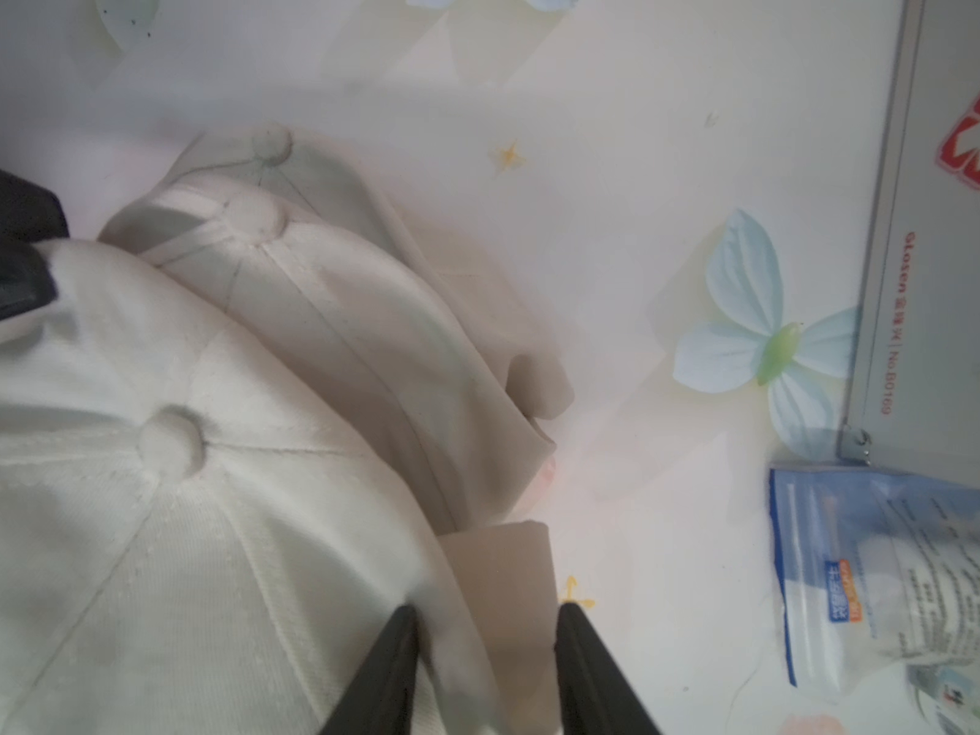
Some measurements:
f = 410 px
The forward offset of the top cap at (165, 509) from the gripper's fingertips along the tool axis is 1.0 centimeters.
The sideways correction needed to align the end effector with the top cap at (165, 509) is 7.5 centimeters left.
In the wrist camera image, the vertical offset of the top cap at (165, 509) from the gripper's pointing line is 2.1 centimeters up.
